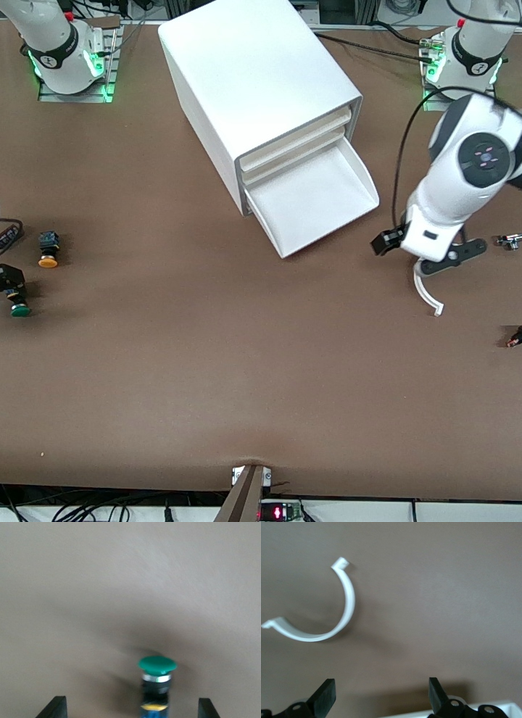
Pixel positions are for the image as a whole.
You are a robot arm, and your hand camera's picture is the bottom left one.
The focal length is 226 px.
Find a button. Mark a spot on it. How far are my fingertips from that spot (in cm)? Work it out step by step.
Where the fingertips would meet: pixel (134, 703), depth ≈ 16.4 cm
Button: pixel (157, 666), depth ≈ 22.8 cm
Ahead = object depth - fingertip depth = 22.8 - 16.4 = 6.4 cm
Right of the fingertips ≈ 1.9 cm
Down from the fingertips ≈ -1.4 cm
Straight-line distance = √(ahead² + right² + down²) = √(6.4² + 1.9² + (-1.4)²) = 6.8 cm
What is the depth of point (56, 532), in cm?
24.7
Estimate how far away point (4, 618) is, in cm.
26.2
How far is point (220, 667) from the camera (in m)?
0.250
